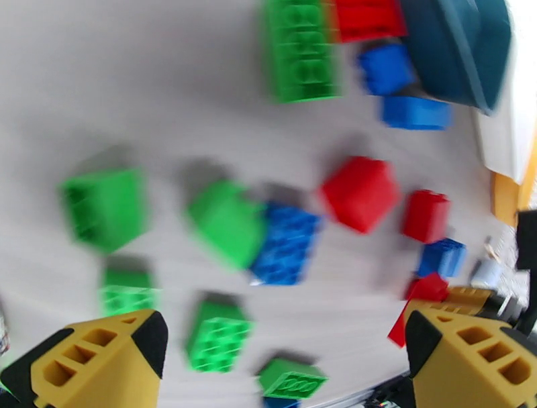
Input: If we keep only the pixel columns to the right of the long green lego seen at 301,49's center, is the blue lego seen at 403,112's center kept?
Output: yes
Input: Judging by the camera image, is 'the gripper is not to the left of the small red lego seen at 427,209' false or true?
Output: false
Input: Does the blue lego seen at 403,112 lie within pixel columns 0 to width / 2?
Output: no
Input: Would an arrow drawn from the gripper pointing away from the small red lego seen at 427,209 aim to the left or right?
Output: left
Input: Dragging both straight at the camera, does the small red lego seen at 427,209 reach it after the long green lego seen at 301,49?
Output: yes
